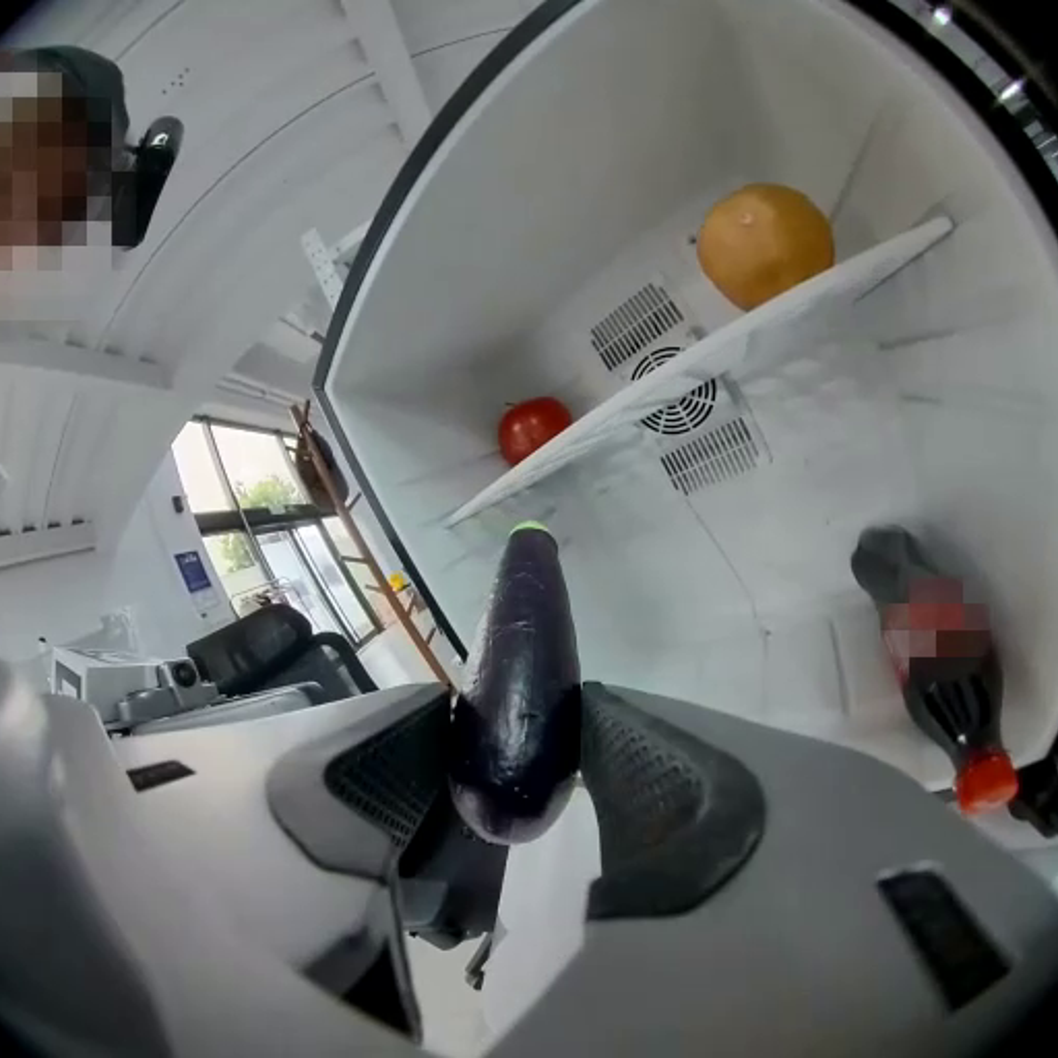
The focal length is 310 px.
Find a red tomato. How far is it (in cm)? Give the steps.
Pixel: (532, 430)
Opposite edges: (499, 445), (561, 401)
Size in the image = sqrt((561 - 499)**2 + (445 - 401)**2) = 76 px
Actual size ~ 7.6 cm
Distance from the camera = focal length * actual size / size in the image = 310 * 7.6 / 76 = 31.0 cm
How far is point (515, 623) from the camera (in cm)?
11.3
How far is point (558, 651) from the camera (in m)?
0.108
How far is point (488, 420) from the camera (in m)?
0.332
